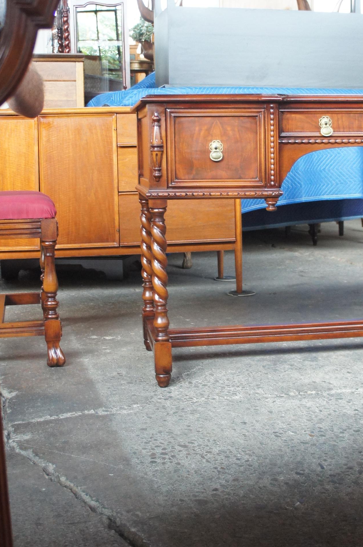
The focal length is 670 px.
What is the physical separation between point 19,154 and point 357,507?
5.49 feet

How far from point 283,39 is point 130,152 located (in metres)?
1.39

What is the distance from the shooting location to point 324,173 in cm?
219

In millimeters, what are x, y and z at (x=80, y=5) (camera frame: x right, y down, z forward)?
(-229, -608, 1516)

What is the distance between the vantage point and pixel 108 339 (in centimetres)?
174

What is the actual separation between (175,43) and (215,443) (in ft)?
2.11

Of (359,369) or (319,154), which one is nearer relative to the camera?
(359,369)

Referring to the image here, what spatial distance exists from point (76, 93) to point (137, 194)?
0.41 metres

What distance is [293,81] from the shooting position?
1.10 m

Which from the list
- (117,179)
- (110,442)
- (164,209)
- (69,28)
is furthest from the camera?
(117,179)

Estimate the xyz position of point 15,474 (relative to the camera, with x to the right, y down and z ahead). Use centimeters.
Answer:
(-25, 30, 102)

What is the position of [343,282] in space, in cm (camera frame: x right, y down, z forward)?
(58, 3, 232)

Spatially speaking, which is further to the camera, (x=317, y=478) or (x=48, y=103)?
(x=48, y=103)

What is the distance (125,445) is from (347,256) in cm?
190

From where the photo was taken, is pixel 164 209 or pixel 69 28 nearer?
pixel 164 209

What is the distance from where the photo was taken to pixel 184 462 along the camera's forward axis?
106cm

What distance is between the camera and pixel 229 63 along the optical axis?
1055 millimetres

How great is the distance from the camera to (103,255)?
233 centimetres

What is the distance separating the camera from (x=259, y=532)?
0.86 metres

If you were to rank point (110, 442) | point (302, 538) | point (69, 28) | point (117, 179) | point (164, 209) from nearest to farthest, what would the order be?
point (302, 538)
point (110, 442)
point (164, 209)
point (69, 28)
point (117, 179)

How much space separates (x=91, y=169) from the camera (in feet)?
7.54

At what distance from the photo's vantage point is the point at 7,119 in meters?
2.15

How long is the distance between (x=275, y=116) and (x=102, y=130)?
97cm
